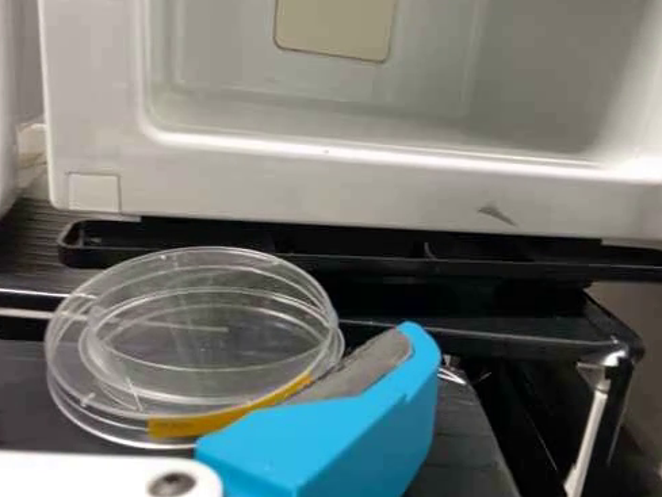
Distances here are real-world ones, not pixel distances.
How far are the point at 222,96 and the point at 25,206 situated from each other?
18.5cm

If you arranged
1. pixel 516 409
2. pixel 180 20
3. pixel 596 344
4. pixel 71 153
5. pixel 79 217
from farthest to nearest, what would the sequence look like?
pixel 180 20 → pixel 516 409 → pixel 79 217 → pixel 596 344 → pixel 71 153

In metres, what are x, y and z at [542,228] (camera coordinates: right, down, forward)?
(0.110, -0.011, 0.312)

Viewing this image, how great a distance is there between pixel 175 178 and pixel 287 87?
0.292 meters

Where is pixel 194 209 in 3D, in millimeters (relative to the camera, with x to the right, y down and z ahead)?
(-60, -17, 272)

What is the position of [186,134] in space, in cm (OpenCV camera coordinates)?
(-6.2, -4.9, 26.6)

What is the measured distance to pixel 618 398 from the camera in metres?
0.295

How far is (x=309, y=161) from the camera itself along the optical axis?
0.275 metres

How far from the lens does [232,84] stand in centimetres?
52.2

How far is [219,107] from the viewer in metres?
0.470

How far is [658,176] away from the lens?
31.9cm

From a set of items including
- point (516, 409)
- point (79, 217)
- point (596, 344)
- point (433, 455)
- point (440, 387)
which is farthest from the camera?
point (516, 409)

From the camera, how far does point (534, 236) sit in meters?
0.316

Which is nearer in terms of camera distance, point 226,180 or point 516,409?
point 226,180

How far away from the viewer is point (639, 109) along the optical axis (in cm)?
34.4

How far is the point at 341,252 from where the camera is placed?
0.297 meters

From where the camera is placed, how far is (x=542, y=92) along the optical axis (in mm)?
450

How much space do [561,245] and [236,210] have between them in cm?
17.5

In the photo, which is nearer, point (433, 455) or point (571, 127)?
point (433, 455)

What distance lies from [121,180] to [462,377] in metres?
0.163

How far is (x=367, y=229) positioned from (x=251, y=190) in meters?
0.062

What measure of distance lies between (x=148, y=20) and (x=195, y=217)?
0.268 ft

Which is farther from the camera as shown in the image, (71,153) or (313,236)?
(313,236)
